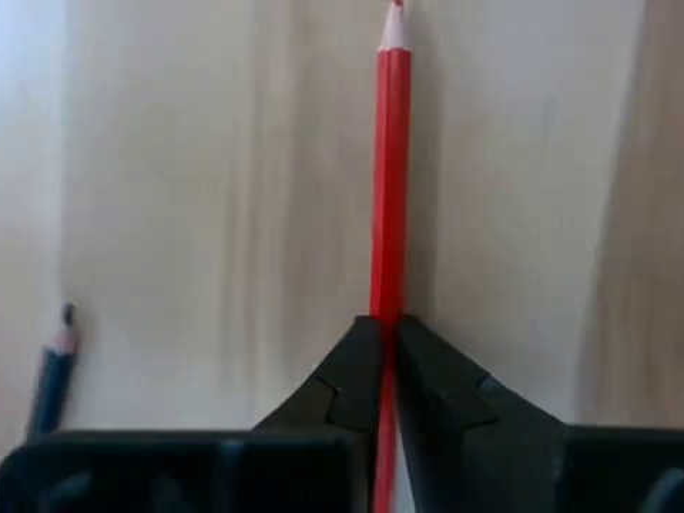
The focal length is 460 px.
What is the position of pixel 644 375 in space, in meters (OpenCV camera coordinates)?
(0.070, 0.027, 0.104)

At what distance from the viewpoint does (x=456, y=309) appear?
110mm

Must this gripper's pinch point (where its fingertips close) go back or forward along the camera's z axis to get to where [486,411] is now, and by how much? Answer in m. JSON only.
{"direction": "back", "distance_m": 0.047}

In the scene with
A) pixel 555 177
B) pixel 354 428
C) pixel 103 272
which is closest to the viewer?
pixel 354 428

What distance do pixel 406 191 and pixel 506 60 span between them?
0.036m

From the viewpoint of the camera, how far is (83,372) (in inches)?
5.10

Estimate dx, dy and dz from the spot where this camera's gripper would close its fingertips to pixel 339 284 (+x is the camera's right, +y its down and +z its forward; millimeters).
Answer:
(-12, -13, 5)

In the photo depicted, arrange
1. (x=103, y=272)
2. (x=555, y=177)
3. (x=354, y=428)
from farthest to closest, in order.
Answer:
1. (x=103, y=272)
2. (x=555, y=177)
3. (x=354, y=428)

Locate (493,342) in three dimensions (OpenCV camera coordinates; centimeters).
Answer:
(3.6, 2.1, 10.9)

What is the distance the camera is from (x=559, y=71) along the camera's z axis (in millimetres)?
100

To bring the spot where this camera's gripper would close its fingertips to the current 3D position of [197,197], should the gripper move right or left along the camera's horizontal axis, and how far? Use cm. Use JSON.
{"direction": "left", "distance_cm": 4.9}

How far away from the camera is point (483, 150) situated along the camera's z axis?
0.105 meters

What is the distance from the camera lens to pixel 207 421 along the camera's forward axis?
0.409 ft

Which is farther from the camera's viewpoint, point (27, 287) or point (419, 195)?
point (27, 287)

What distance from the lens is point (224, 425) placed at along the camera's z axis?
124 mm

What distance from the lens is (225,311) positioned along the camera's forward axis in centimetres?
12.0

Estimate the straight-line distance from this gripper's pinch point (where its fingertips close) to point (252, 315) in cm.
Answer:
3.6

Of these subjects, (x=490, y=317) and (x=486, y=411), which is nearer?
(x=486, y=411)

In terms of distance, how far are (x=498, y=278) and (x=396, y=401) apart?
38 mm

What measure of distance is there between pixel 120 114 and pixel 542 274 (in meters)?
0.112

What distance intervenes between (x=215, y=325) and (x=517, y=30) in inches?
3.97

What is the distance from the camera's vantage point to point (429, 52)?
10.4 centimetres

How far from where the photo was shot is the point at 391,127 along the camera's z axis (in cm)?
10.3

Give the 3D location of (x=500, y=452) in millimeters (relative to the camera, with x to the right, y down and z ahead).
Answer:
(17, 21, 48)

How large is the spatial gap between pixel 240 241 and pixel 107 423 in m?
0.066

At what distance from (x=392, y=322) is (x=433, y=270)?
1.7 centimetres

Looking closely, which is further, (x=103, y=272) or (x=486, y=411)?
(x=103, y=272)
